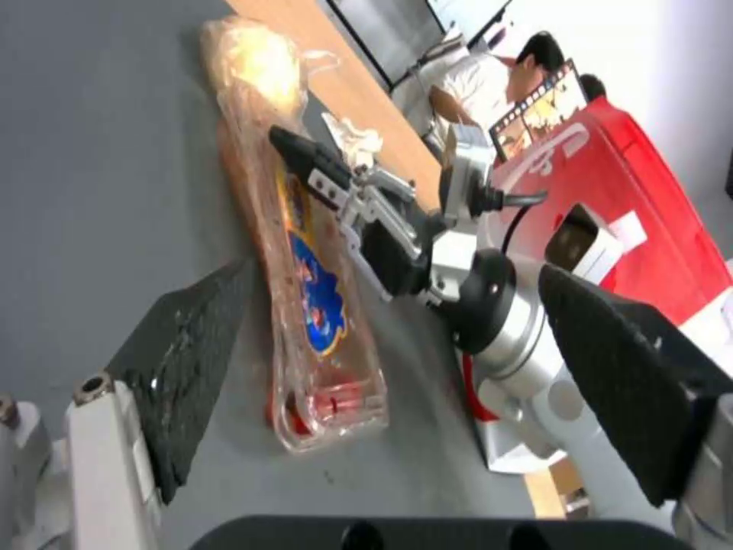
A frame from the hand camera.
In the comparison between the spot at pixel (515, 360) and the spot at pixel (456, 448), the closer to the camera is the spot at pixel (515, 360).
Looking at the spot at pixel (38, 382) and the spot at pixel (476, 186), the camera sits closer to the spot at pixel (38, 382).
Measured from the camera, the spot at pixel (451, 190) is 246 millimetres away.
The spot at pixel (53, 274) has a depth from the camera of 159 millimetres.
